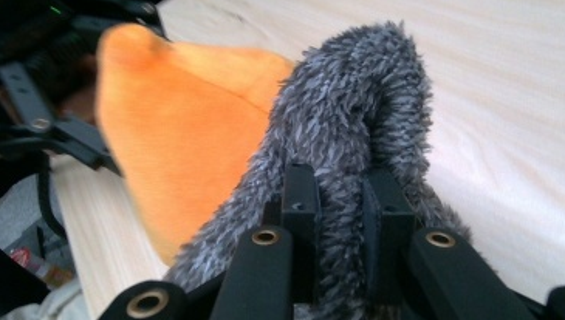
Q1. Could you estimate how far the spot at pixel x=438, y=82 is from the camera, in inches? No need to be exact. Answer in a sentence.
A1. The depth of the spot at pixel x=438, y=82 is 10 inches.

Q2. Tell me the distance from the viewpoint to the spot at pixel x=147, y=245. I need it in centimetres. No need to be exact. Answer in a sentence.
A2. The camera sees the spot at pixel x=147, y=245 at a depth of 25 centimetres.

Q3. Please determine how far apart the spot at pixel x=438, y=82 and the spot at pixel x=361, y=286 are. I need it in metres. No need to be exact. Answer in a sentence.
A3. From the spot at pixel x=438, y=82 to the spot at pixel x=361, y=286 it is 0.21 metres.

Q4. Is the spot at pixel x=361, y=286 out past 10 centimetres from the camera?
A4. no

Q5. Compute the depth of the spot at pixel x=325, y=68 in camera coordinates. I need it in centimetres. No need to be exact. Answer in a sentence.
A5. Measured from the camera, the spot at pixel x=325, y=68 is 9 centimetres away.

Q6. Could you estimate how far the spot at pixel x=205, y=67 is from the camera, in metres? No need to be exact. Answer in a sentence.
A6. Looking through the camera, the spot at pixel x=205, y=67 is about 0.16 metres away.

